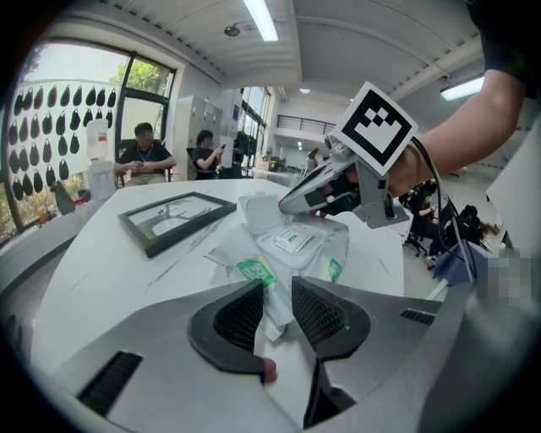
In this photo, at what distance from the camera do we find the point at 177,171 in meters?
1.92

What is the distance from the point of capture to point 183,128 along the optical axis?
160.6 centimetres

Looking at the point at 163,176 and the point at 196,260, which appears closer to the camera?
the point at 196,260

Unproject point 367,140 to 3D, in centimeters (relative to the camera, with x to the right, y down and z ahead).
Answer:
(8.6, -7.0, 9.2)

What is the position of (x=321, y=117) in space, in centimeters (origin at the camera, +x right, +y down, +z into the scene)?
(210.0, -436.6, 463.8)

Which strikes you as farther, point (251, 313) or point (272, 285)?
point (272, 285)

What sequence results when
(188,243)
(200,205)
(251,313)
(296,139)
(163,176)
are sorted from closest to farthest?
(251,313) → (188,243) → (200,205) → (163,176) → (296,139)

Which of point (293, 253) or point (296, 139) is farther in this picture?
point (296, 139)

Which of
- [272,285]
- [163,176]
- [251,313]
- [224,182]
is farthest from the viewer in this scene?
[163,176]

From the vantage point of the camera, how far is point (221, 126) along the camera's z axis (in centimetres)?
240.6

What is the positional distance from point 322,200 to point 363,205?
5.3 centimetres

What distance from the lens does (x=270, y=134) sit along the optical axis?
513.6 cm

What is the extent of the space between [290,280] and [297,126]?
641.7 cm

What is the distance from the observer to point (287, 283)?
4.13 inches

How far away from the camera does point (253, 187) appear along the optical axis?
526mm

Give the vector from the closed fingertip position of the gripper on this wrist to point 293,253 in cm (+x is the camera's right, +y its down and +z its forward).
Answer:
(1.1, -1.6, 1.4)

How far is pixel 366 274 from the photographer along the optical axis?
0.500ft

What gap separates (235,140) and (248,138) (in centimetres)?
48.9

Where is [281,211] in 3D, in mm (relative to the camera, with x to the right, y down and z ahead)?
(10, -8, 193)

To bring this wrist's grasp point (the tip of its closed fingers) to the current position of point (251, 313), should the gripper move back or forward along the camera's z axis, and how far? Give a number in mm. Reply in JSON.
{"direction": "back", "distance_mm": 34}

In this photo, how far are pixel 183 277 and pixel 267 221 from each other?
4.86 inches

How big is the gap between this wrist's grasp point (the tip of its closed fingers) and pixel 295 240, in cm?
3.9

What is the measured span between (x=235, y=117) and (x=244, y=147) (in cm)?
101.3

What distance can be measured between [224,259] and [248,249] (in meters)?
0.03

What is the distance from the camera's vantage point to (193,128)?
5.514 ft

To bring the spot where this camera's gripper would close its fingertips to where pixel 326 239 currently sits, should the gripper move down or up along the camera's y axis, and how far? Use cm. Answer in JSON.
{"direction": "up", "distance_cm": 2.6}

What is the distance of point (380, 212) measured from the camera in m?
0.13
